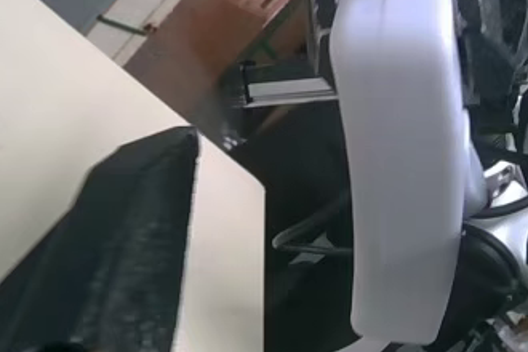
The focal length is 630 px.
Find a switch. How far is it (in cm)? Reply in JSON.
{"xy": [402, 133], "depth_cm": 8.0}
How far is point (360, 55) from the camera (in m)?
0.077
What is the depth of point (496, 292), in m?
0.340
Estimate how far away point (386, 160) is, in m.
0.082
